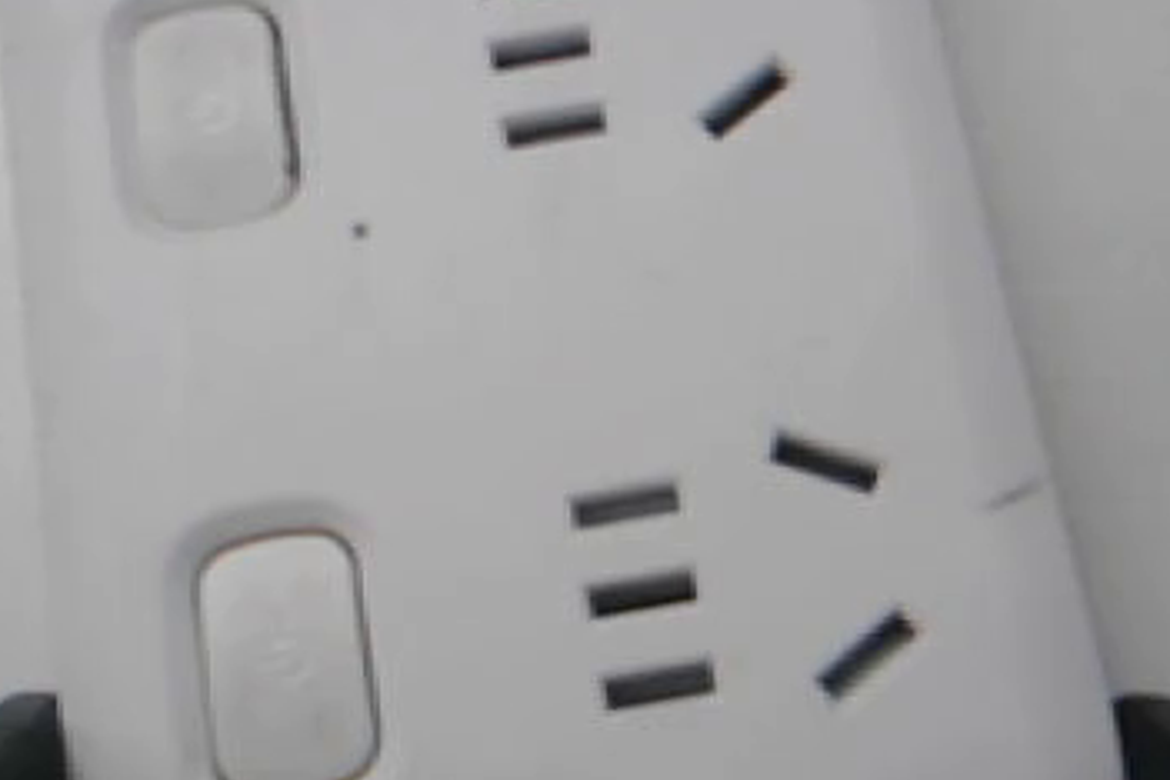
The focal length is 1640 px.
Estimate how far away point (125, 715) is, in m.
0.12
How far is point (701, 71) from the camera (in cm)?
13.3
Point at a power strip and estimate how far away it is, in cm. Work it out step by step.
Position in the image: (561, 385)
Edge pixels: (41, 456), (1010, 333)
Span in the image = √((1010 - 41)² + (456 - 333)²) = 977 px
Physical span ≈ 7.6 cm
Distance = focal length × physical span / span in the image = 1640 × 7.6 / 977 = 12.8 cm
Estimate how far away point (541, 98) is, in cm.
13.3
